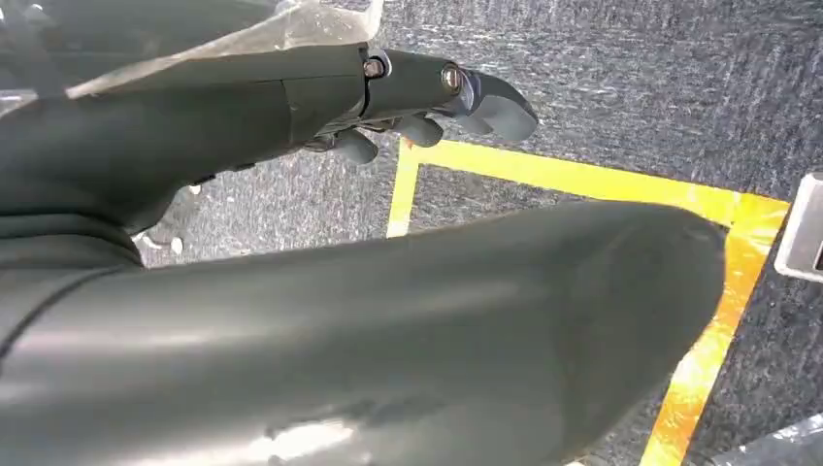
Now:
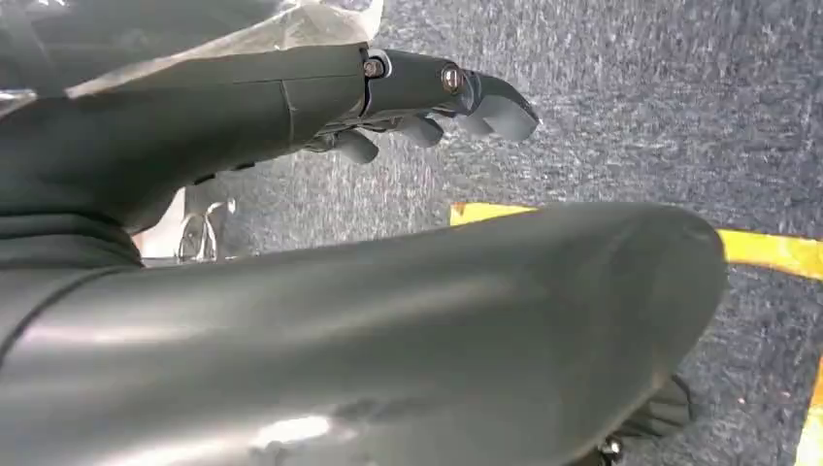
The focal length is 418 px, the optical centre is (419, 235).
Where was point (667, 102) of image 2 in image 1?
[612, 49]
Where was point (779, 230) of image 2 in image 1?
[691, 178]
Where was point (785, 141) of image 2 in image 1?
[708, 96]
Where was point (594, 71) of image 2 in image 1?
[549, 10]
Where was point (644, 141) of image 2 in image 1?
[588, 86]
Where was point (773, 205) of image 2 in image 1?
[690, 154]
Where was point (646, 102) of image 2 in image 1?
[594, 47]
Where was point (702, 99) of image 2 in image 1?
[643, 49]
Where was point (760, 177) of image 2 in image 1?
[683, 128]
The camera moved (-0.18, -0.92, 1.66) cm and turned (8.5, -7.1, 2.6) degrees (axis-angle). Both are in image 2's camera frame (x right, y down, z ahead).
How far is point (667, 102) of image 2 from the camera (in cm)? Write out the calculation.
In image 1: (612, 49)
Lens distortion: small
Corrected for the turn = (612, 49) rotated by (-8.5, 7.1, -2.6) degrees = (658, 100)
Parallax in x = 658 - 667 = -9 px, too small to triangulate
Estimated depth: about 51.1 cm
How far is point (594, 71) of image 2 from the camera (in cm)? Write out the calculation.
In image 1: (549, 10)
Lens distortion: small
Corrected for the turn = (549, 10) rotated by (-8.5, 7.1, -2.6) degrees = (588, 70)
Parallax in x = 588 - 594 = -6 px, too small to triangulate
Estimated depth: about 56.6 cm
